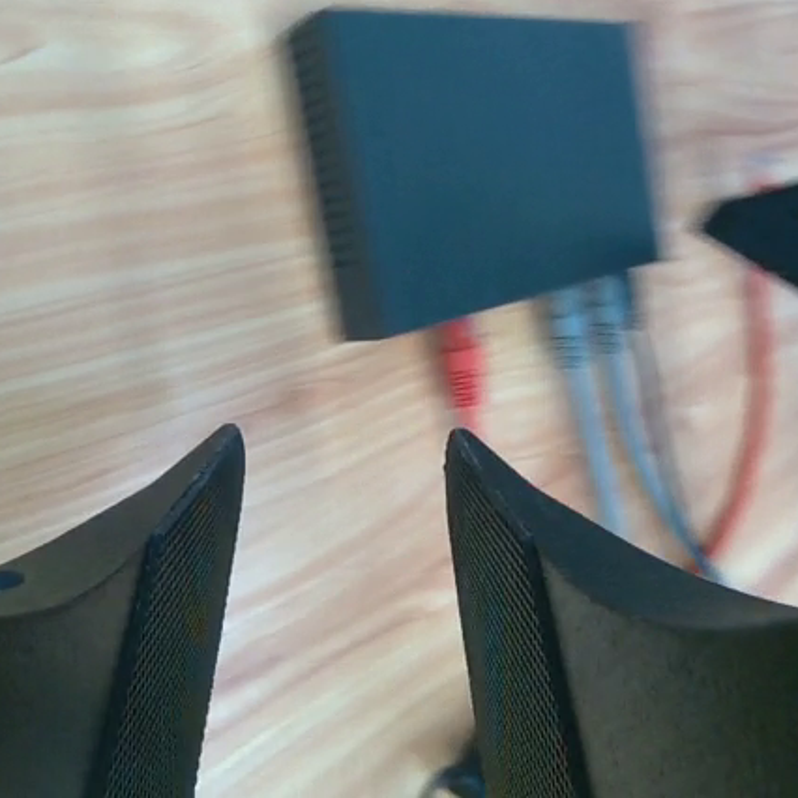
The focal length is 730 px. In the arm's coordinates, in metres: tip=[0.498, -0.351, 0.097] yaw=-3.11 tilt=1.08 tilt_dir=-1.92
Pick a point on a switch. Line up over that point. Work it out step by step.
Switch: at (486, 162)
Going straight down, the gripper lands at: (189, 444)
Gap right in the picture ≈ 0.091 m
Gap up in the picture ≈ 0.096 m
Picture right, in the arm's axes = (cos(yaw), sin(yaw)) = (cos(-3.11), sin(-3.11)) = (-1.000, -0.032)
Picture up, in the arm's axes = (-sin(yaw), cos(yaw)) = (0.032, -1.000)
Move = gap right × picture right + gap up × picture up = 0.091 × (-1.000, -0.032) + 0.096 × (0.032, -1.000) = (-0.088, -0.099) m
Target = tip + move = (0.498, -0.351) + (-0.088, -0.099) = (0.410, -0.450) m
Length of the move = √((-0.088)² + (-0.099)²) = 0.132 m
Lined up to begin with (within 0.02 m)? 0.132 ≥ 0.02, so no
